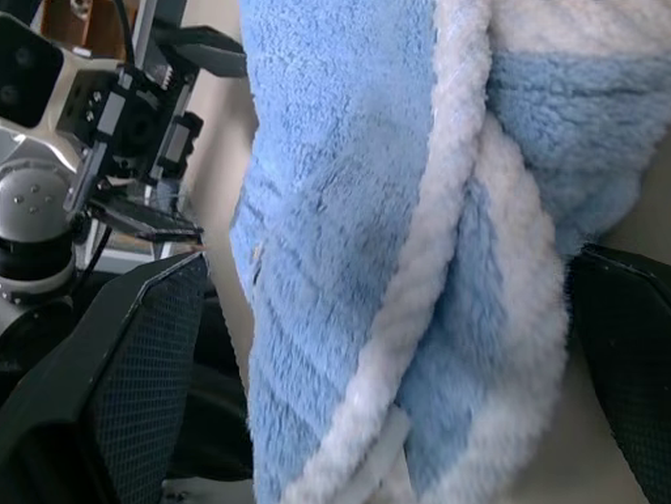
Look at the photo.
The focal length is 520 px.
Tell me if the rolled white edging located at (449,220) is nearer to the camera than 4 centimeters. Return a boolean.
false
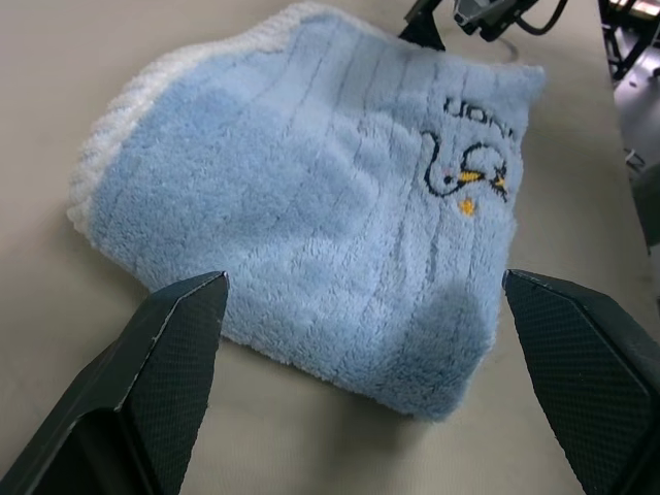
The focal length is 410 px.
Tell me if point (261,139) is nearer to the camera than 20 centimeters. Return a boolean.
true
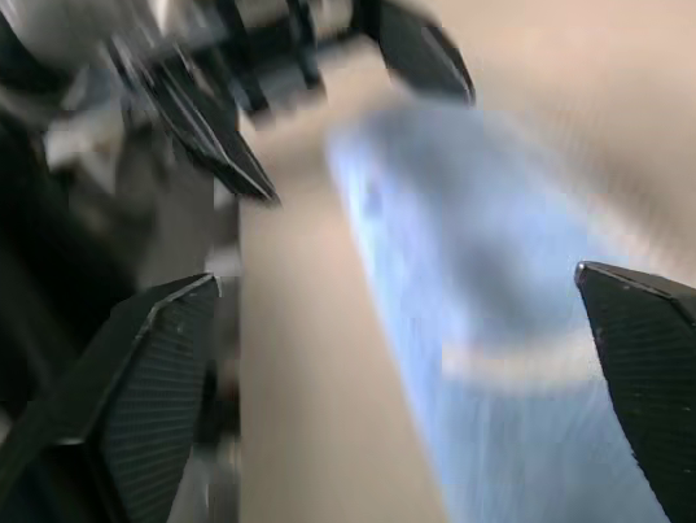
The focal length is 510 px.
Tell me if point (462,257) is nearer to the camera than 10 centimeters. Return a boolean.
false
